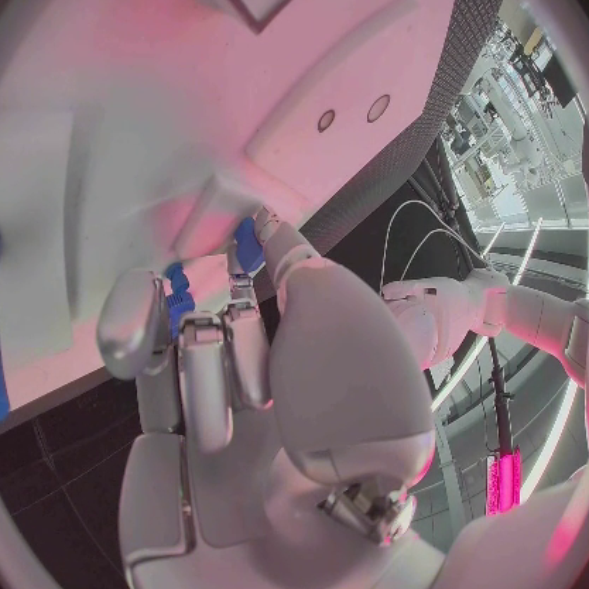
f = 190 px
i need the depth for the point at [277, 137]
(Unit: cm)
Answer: 8.1cm
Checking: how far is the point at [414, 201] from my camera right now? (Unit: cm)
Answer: 54.9cm
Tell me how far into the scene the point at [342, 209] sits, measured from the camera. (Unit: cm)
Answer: 31.0cm
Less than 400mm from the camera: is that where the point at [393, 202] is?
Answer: nope
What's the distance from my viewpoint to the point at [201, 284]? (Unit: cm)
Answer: 17.7cm
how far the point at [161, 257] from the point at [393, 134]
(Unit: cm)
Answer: 22.9cm
